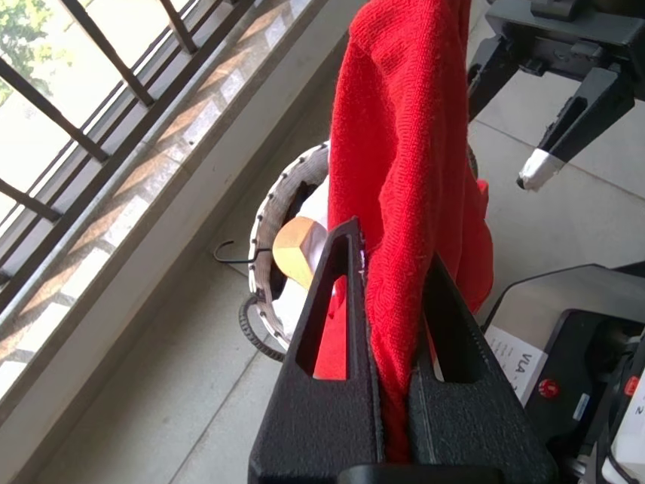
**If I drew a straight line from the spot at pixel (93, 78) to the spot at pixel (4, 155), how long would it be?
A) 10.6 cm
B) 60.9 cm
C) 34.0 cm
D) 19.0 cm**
D)

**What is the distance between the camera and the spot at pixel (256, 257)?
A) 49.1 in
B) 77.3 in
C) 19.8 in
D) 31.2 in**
D)

